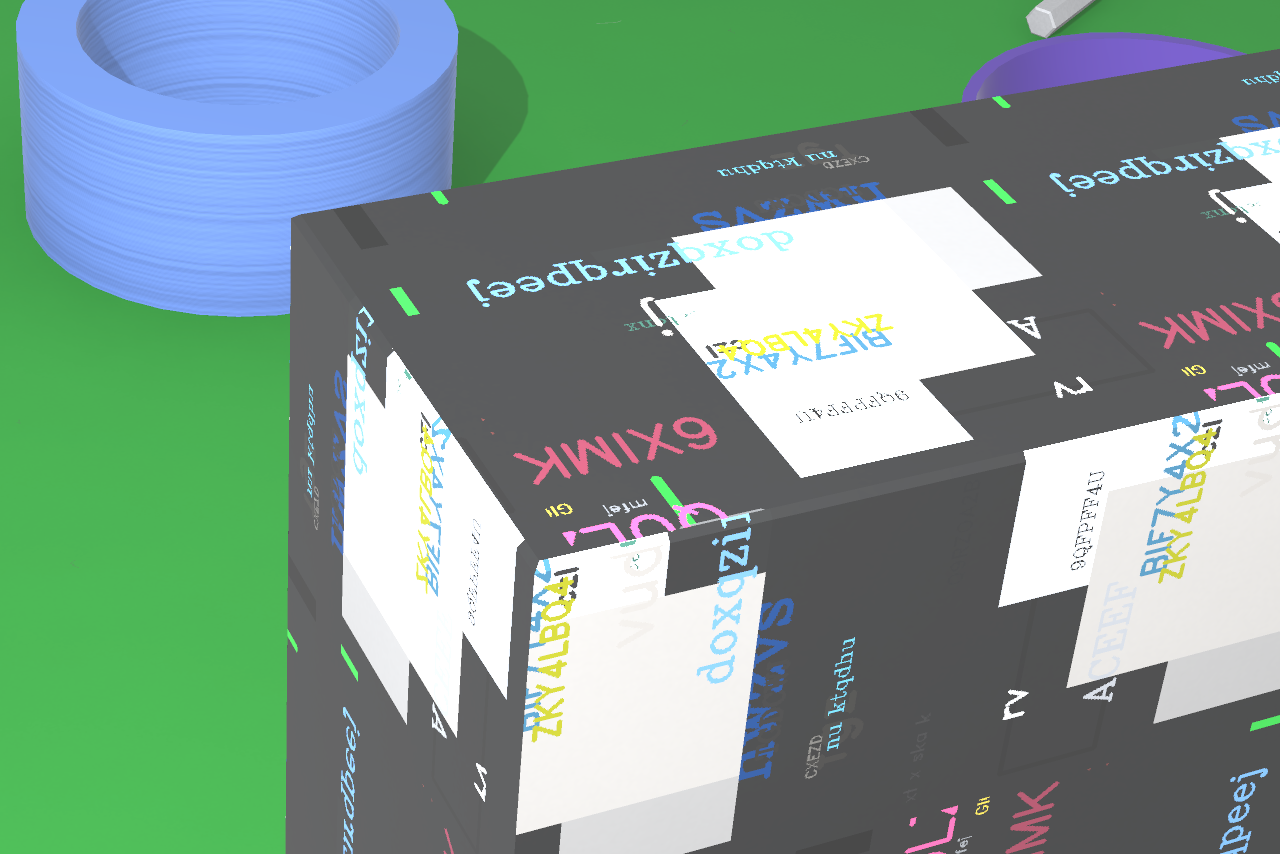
- the surface at (x=363, y=20) or the surface at (x=412, y=233) farther away: The surface at (x=363, y=20).
- deeper of the surface at (x=789, y=558) and the surface at (x=171, y=534): The surface at (x=171, y=534).
- range to the surface at (x=870, y=357): 30.1 cm.
- the surface at (x=282, y=348) z-depth: 65.2 cm.
- depth reading for the surface at (x=690, y=37): 79.3 cm.
